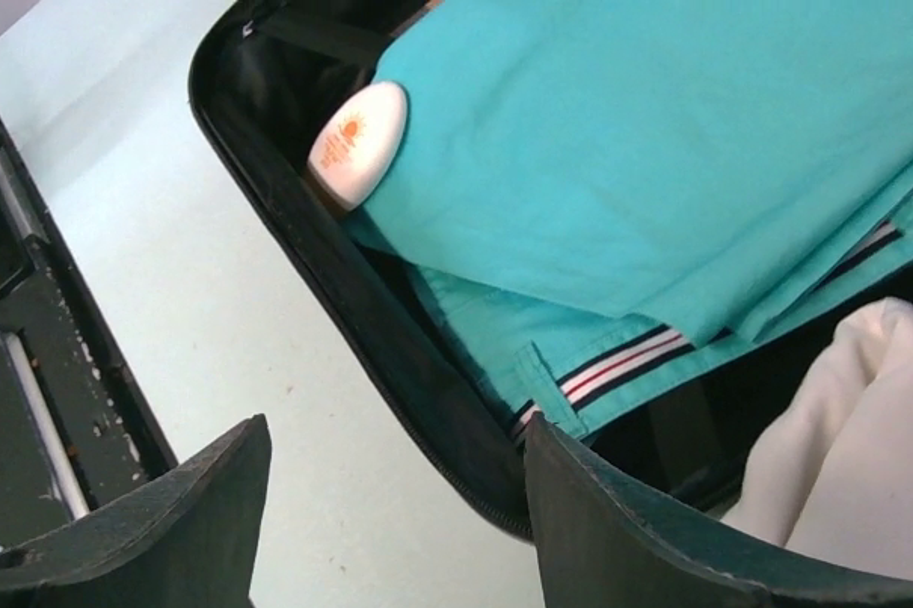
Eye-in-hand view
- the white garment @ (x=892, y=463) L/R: right
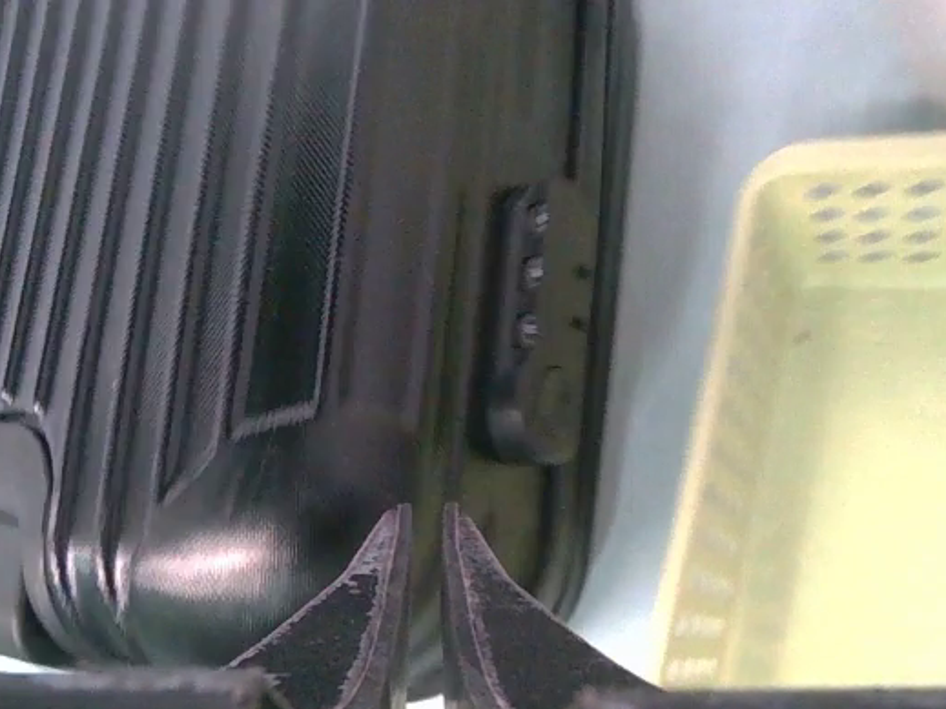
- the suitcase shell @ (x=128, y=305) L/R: left
